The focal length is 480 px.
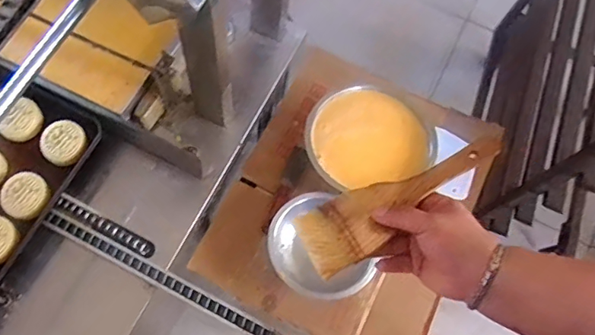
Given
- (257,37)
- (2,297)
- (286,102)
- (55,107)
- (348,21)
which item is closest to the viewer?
(2,297)

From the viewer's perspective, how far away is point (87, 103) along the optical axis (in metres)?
0.747

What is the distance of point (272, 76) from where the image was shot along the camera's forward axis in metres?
0.921

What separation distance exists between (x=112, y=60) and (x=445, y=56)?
4.439 ft

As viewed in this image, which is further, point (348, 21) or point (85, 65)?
point (348, 21)

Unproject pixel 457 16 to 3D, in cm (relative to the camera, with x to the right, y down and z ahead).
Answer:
(54.7, -52.5, 184.8)

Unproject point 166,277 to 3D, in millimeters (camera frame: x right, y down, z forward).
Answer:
(-197, 165, 696)

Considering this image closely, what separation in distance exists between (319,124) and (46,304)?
56.7 cm

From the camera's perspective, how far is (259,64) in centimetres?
89.9

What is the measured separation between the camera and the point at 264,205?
913mm

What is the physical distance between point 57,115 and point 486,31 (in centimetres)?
157.6

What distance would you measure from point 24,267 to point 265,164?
1.530 ft

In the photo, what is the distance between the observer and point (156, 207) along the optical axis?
0.797 metres

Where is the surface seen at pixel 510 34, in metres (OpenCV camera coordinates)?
(0.651, -0.411, 1.669)

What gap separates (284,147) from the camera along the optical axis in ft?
3.162

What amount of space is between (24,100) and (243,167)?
0.406m

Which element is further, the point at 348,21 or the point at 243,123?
the point at 348,21

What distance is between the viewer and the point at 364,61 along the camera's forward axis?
1.798 m

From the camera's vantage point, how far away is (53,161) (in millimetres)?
724

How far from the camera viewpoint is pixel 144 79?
75.1 cm

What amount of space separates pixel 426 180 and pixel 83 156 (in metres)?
0.527

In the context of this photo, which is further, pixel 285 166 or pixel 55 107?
pixel 285 166

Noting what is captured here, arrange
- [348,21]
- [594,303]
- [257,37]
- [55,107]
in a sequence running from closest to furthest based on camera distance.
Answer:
[594,303] → [55,107] → [257,37] → [348,21]
